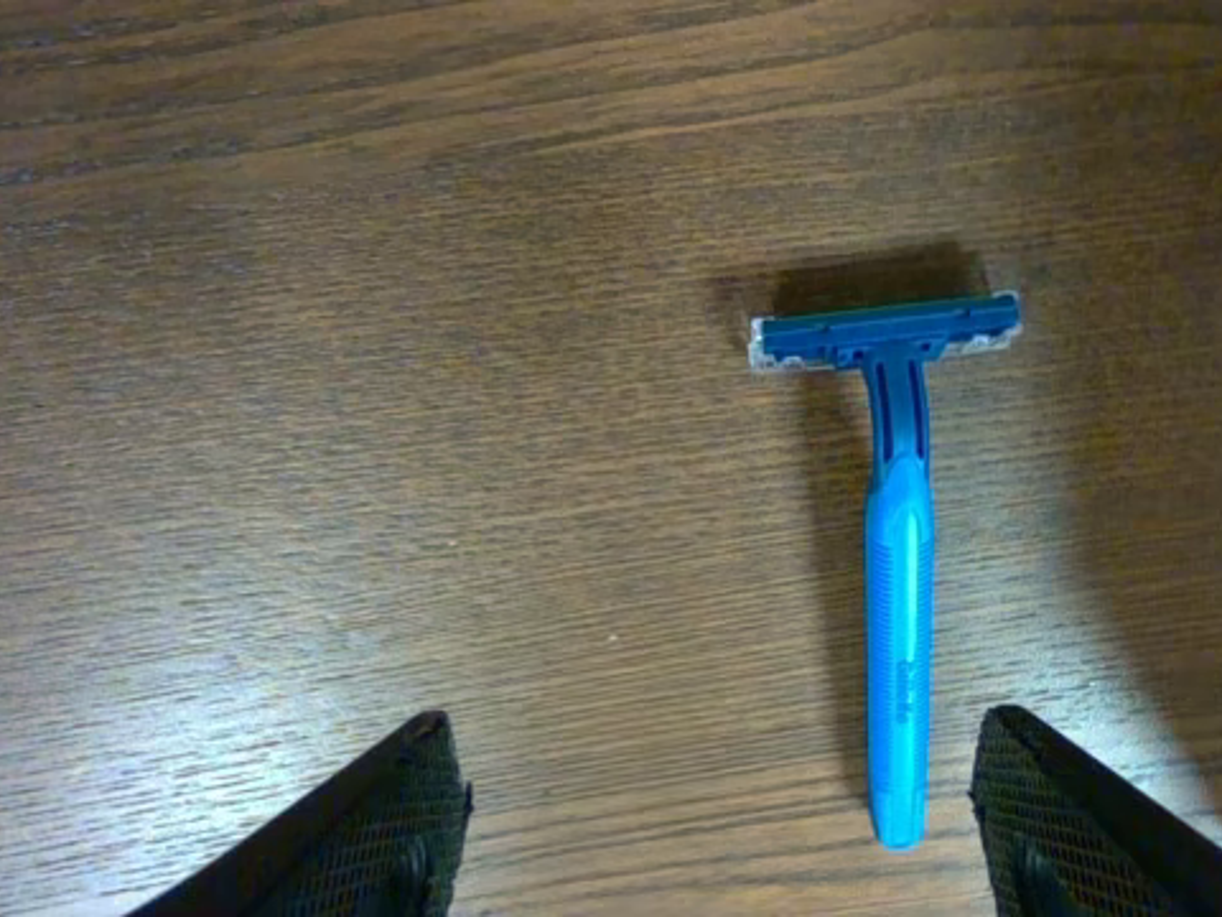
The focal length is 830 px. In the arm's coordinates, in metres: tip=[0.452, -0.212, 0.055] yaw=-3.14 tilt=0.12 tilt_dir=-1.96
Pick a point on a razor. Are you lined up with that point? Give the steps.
Razor: pixel (894, 635)
Going straight down, the gripper lands at: (706, 530)
Error right in the picture ≈ 0.033 m
Error up in the picture ≈ -0.014 m
Picture right, in the arm's axes = (cos(yaw), sin(yaw)) = (cos(-3.14), sin(-3.14)) = (-1.000, -0.002)
Picture up, in the arm's axes = (-sin(yaw), cos(yaw)) = (0.002, -1.000)
Move = error right × picture right + error up × picture up = 0.033 × (-1.000, -0.002) + (-0.014) × (0.002, -1.000) = (-0.033, 0.014) m
New position = tip + move = (0.452, -0.212) + (-0.033, 0.014) = (0.419, -0.198) m
Distance to move = √((-0.033)² + 0.014²) = 0.036 m
Lined up (within 0.02 m)? 0.036 ≥ 0.02, so no
